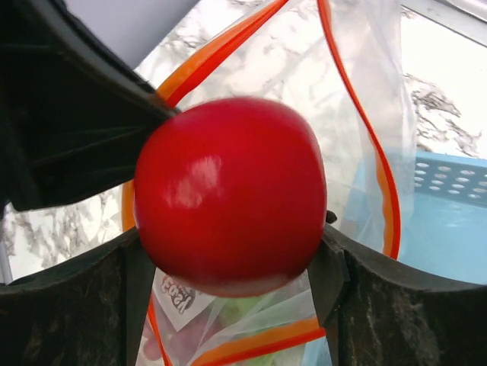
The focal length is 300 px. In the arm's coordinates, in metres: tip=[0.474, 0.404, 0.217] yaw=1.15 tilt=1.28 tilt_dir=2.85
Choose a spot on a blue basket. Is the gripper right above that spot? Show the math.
Blue basket: pixel (444, 243)
Going straight down, the gripper lands at: (231, 221)
Gap right in the picture ≈ 0.124 m
Gap up in the picture ≈ 0.009 m (measured in the arm's xy plane; from this camera angle, the point appears below the landing spot)
Picture right, in the arm's axes = (cos(yaw), sin(yaw)) = (cos(1.15), sin(1.15)) = (0.408, 0.913)
Picture up, in the arm's axes = (-sin(yaw), cos(yaw)) = (-0.913, 0.408)
Move = gap right × picture right + gap up × picture up = 0.124 × (0.408, 0.913) + 0.009 × (-0.913, 0.408) = (0.042, 0.117) m
Target = tip + move = (0.474, 0.404) + (0.042, 0.117) = (0.516, 0.521) m
Length of the move = √(0.042² + 0.117²) = 0.124 m
Lined up (within 0.02 m)? 0.124 ≥ 0.02, so no
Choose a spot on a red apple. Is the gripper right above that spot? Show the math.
Red apple: pixel (230, 187)
Going straight down, the gripper lands at: (231, 221)
Gap right in the picture ≈ 0.024 m
Gap up in the picture ≈ -0.003 m
Picture right, in the arm's axes = (cos(yaw), sin(yaw)) = (cos(1.15), sin(1.15)) = (0.408, 0.913)
Picture up, in the arm's axes = (-sin(yaw), cos(yaw)) = (-0.913, 0.408)
Move = gap right × picture right + gap up × picture up = 0.024 × (0.408, 0.913) + (-0.003) × (-0.913, 0.408) = (0.013, 0.021) m
Target = tip + move = (0.474, 0.404) + (0.013, 0.021) = (0.487, 0.425) m
Length of the move = √(0.013² + 0.021²) = 0.025 m
Lined up (within 0.02 m)? 0.025 ≥ 0.02, so no
